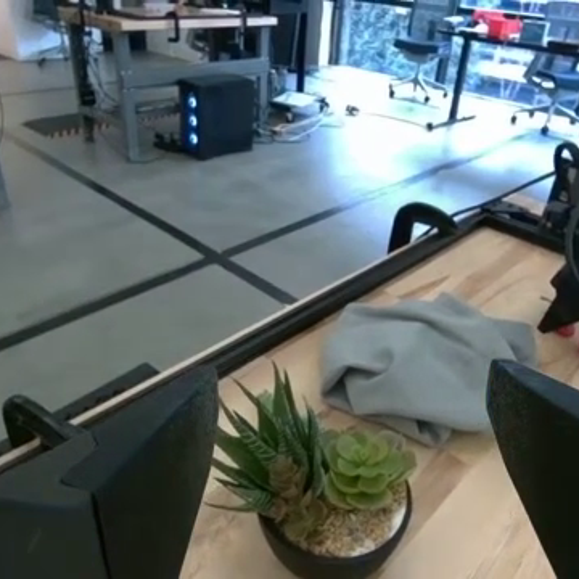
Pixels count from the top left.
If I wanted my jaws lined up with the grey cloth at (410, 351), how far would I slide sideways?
8.5 centimeters to the right.

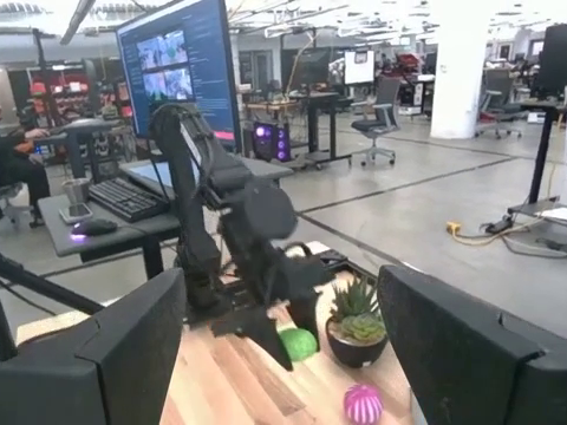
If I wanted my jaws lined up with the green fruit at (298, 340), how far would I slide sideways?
5.6 centimeters to the right.

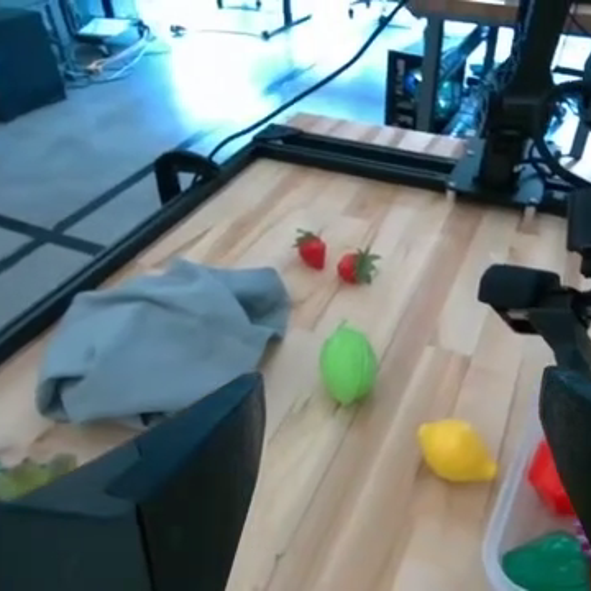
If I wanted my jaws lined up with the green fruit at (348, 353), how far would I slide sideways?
1.4 centimeters to the left.

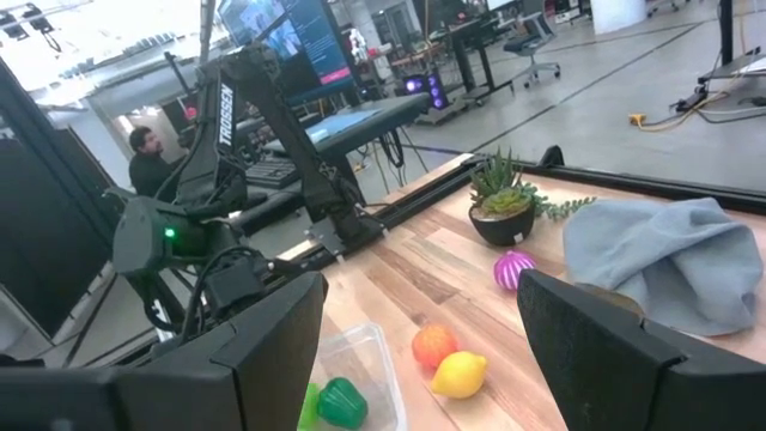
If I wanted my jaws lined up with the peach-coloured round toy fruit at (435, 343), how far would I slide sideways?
4.7 centimeters to the right.

